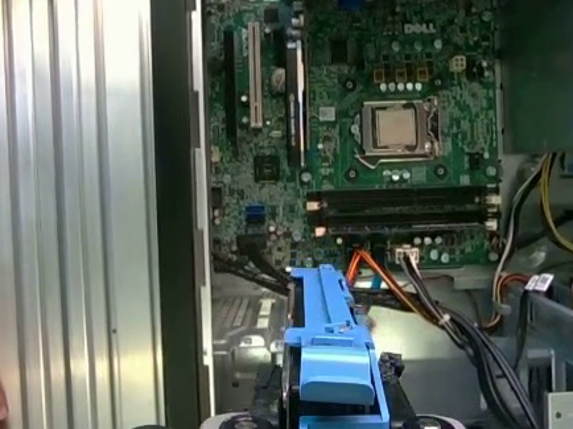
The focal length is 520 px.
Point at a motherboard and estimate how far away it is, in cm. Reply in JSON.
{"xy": [353, 112], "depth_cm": 44.0}
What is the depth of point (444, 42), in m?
0.438
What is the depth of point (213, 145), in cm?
43.8
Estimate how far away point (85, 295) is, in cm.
45.7
